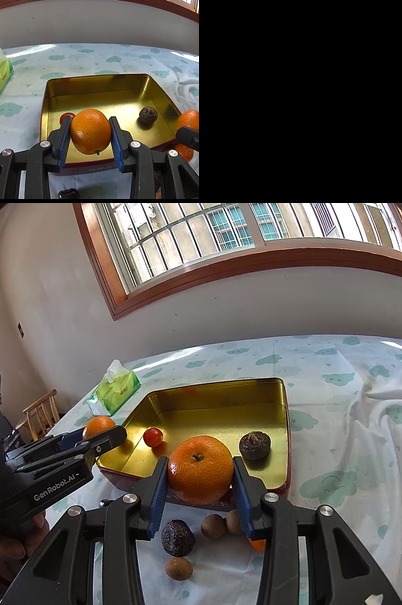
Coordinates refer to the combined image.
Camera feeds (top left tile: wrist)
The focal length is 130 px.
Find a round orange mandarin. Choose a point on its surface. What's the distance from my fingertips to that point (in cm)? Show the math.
Where the fingertips would meet: at (89, 119), depth ≈ 13.1 cm
Round orange mandarin: at (90, 130), depth ≈ 9.5 cm
Ahead = object depth − fingertip depth = 9.5 − 13.1 = -3.6 cm
Right of the fingertips ≈ 0.1 cm
Down from the fingertips ≈ 0.0 cm
Distance = √(ahead² + right² + down²) = √((-3.6)² + 0.1² + 0.0²) = 3.6 cm
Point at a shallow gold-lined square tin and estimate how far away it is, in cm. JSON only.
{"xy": [109, 88], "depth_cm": 30.3}
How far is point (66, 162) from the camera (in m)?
0.17
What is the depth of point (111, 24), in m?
0.63
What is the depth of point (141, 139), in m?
0.21
